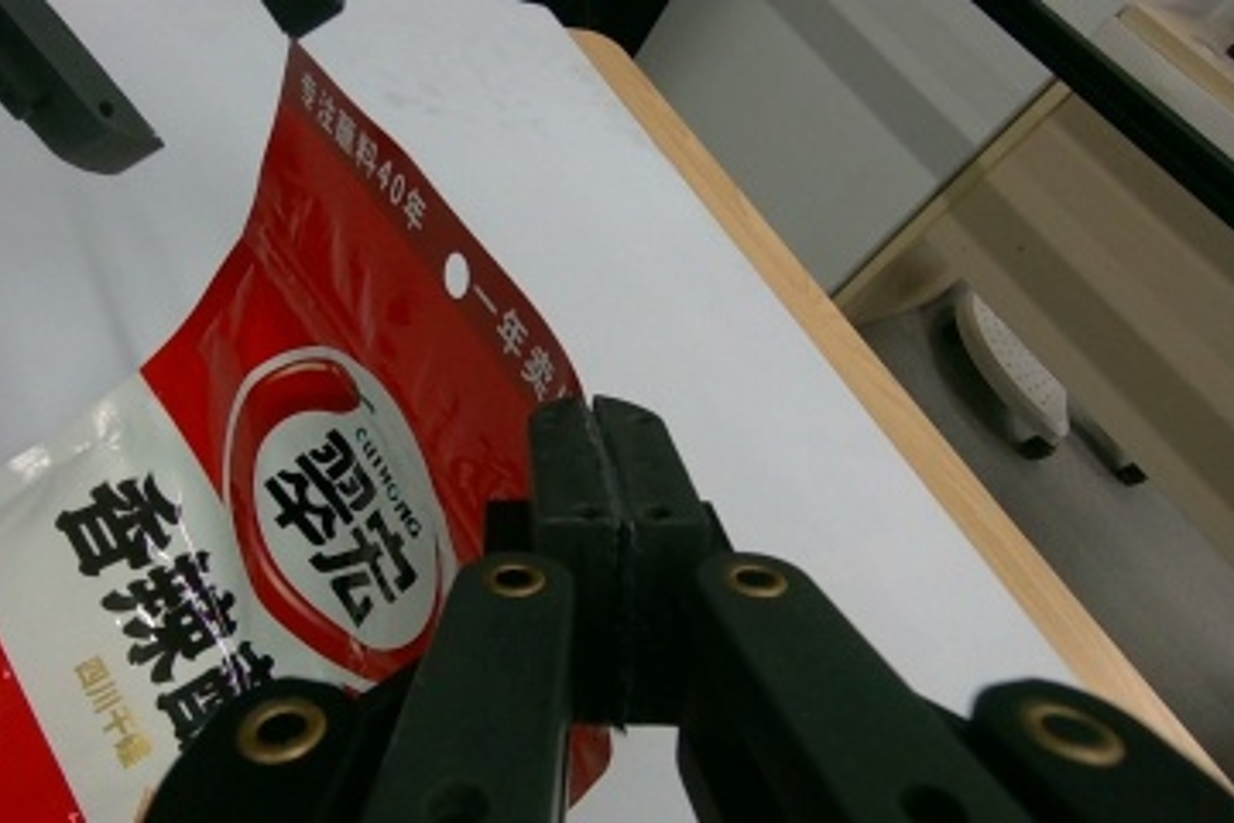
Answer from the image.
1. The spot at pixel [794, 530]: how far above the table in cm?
0.0cm.
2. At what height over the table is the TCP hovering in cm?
14.7cm.
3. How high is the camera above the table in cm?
22.8cm.
